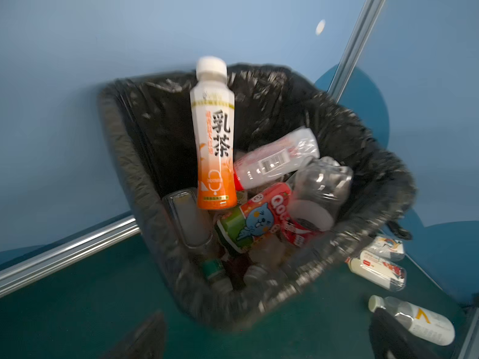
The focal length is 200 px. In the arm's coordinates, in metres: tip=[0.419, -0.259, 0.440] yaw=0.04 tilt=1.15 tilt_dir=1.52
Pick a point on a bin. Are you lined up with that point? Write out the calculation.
Bin: at (118, 139)
Where the gripper would land if lowered straight down: (249, 334)
Offset right in the image ≈ -0.136 m
Offset up in the image ≈ 0.148 m
Image right, in the arm's axes = (cos(yaw), sin(yaw)) = (cos(0.04), sin(0.04)) = (0.999, 0.040)
Image up, in the arm's axes = (-sin(yaw), cos(yaw)) = (-0.040, 0.999)
Move = offset right × image right + offset up × image up = -0.136 × (0.999, 0.040) + 0.148 × (-0.040, 0.999) = (-0.142, 0.142) m
Goal = tip + move = (0.419, -0.259) + (-0.142, 0.142) = (0.277, -0.117) m
Distance to move = √((-0.142)² + 0.142²) = 0.201 m
Lined up (within 0.02 m)? 0.201 ≥ 0.02, so no
